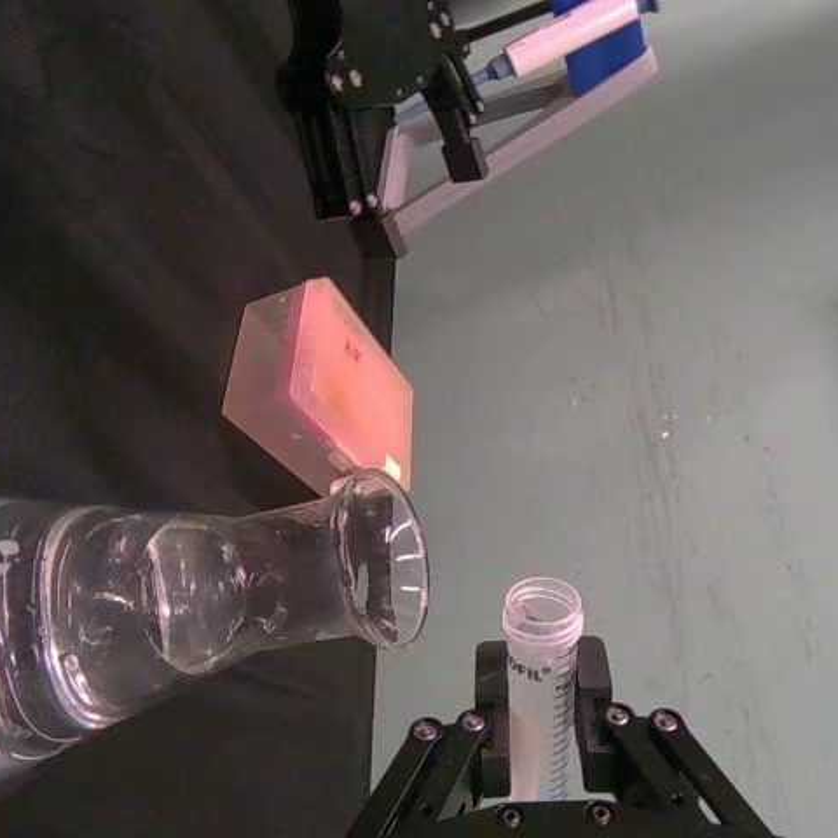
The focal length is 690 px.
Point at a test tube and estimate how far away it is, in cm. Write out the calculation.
Location: (540, 673)
Opposite edges: (508, 688), (575, 688)
Size in pixels = 575 - 508 = 67 px
Actual size: about 1.4 cm
Distance from the camera = focal length * actual size / size in pixels = 690 * 1.4 / 67 = 14.4 cm
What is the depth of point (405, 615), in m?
0.18
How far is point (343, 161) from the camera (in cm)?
25.4
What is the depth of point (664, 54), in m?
1.22
